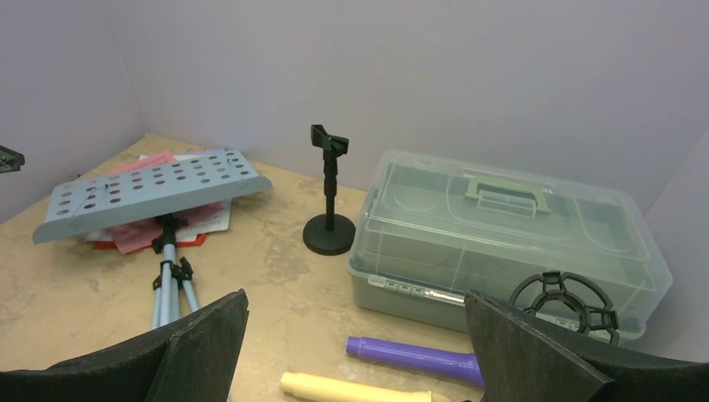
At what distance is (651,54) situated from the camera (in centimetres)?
53.9

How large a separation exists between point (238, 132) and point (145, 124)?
12.35 inches

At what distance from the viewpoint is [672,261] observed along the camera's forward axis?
541 millimetres

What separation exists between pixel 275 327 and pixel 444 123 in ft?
1.57

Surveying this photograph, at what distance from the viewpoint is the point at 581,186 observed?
0.57 m

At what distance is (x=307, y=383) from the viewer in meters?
0.51

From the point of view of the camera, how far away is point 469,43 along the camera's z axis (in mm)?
627

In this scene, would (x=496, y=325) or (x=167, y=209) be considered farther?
(x=167, y=209)

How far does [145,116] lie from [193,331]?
109.7 centimetres

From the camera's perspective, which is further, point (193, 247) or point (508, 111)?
point (193, 247)

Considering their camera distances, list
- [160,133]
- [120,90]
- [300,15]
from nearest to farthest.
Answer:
1. [300,15]
2. [120,90]
3. [160,133]

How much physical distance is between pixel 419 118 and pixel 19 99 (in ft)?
2.60

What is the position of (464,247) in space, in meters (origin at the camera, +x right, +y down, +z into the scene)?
(0.144, 0.062, 0.490)

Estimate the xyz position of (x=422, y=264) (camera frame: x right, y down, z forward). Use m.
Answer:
(0.095, 0.088, 0.521)

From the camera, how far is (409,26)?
0.65m

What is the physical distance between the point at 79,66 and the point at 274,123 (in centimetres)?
44.5

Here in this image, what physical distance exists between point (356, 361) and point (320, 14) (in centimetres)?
60.5

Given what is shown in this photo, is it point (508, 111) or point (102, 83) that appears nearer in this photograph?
point (508, 111)

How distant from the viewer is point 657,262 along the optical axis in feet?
1.50

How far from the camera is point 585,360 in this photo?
69 mm

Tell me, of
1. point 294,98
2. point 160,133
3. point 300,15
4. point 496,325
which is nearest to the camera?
point 496,325

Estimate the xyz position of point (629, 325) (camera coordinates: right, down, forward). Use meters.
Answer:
(0.369, 0.166, 0.486)

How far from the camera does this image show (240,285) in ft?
2.19
